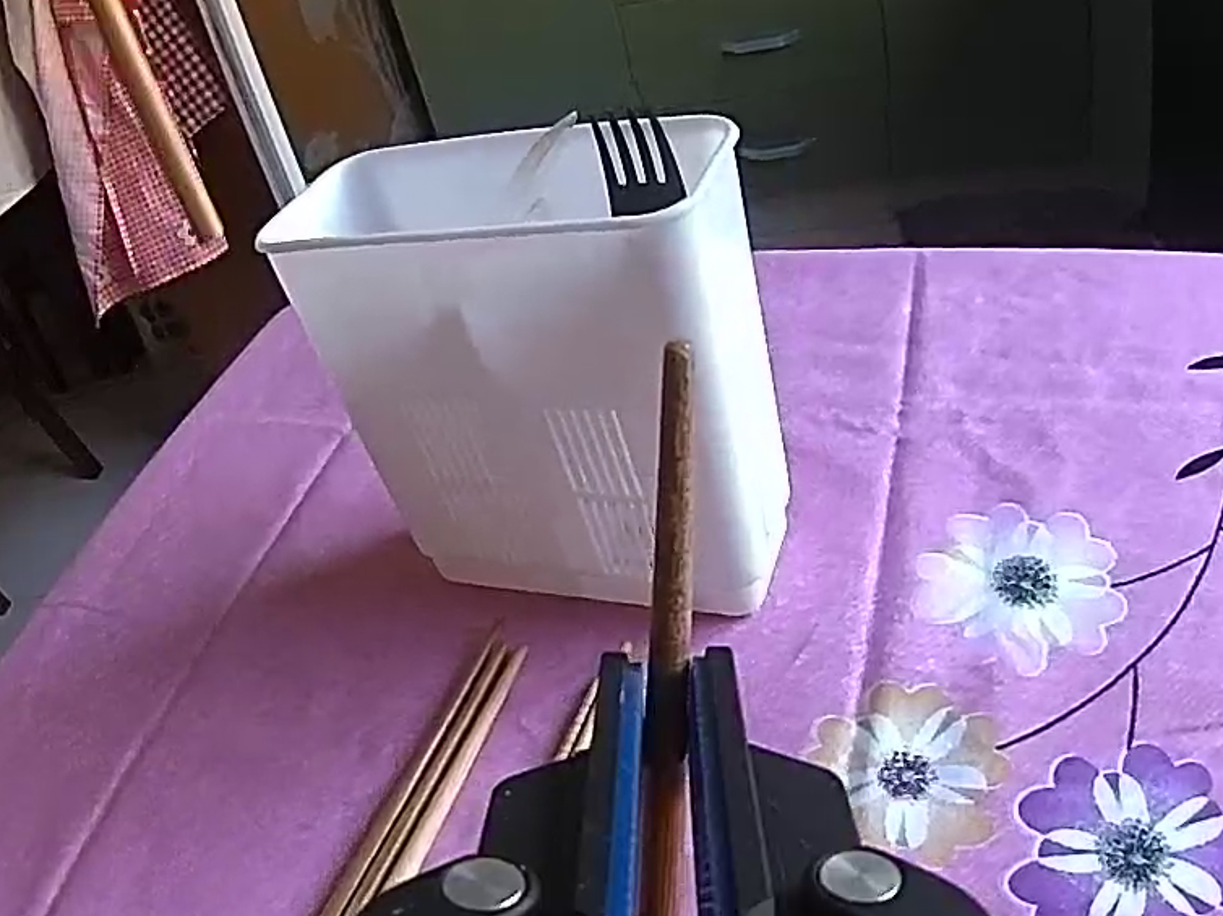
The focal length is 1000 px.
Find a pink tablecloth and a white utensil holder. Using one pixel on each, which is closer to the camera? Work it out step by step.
Pink tablecloth: pixel (1064, 386), depth: about 39.2 cm
White utensil holder: pixel (545, 386), depth: about 28.7 cm
Compare the depths: 28.7 < 39.2
Closer: white utensil holder
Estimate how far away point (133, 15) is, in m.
1.088
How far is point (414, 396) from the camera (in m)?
0.310
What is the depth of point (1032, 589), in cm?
31.9
